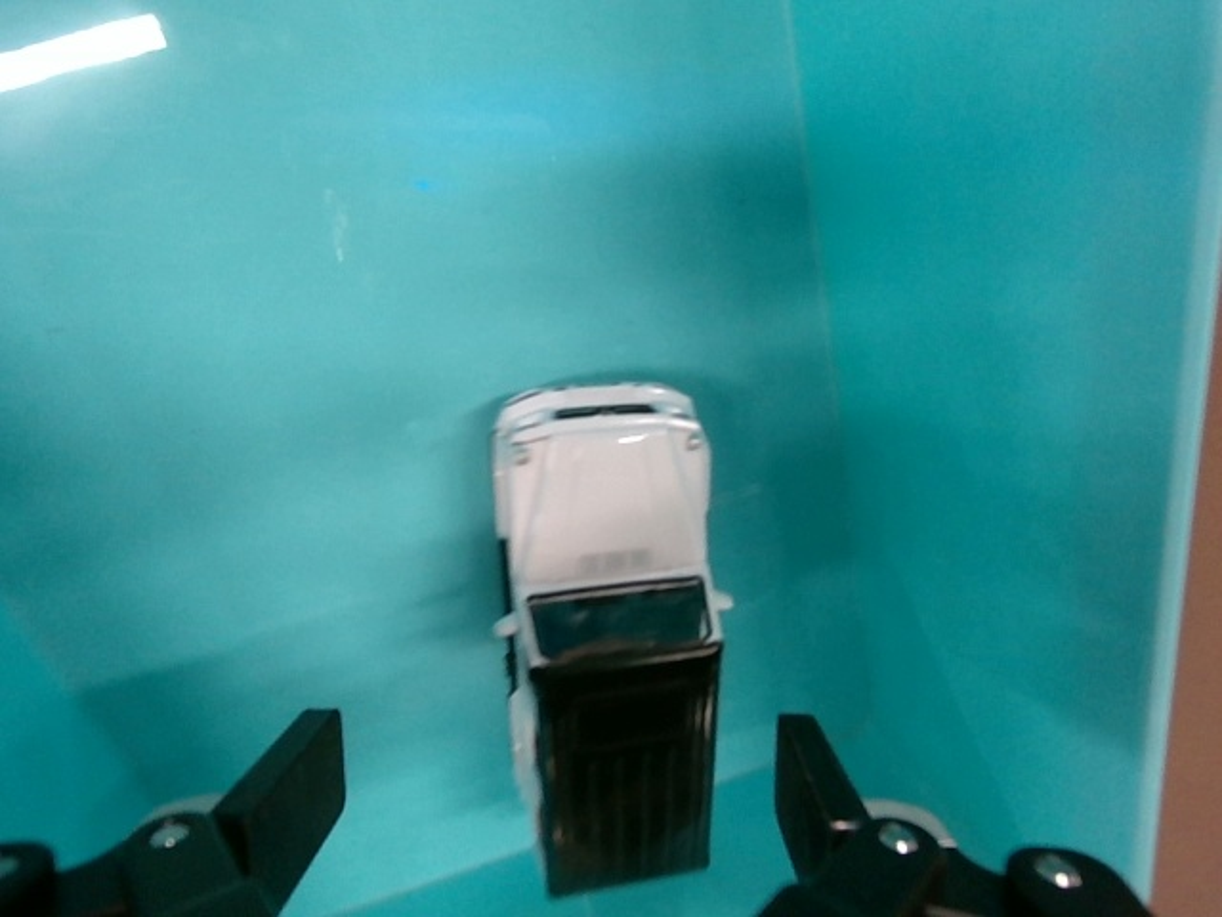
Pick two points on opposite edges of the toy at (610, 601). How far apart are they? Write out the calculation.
Physical span: about 12.5 cm
Endpoints: (584, 386), (645, 877)
Span in pixels = sqrt((645 - 584)^2 + (877 - 386)^2) = 495 px
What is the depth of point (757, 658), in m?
0.236
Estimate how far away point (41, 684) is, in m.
0.187
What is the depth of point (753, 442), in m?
0.207
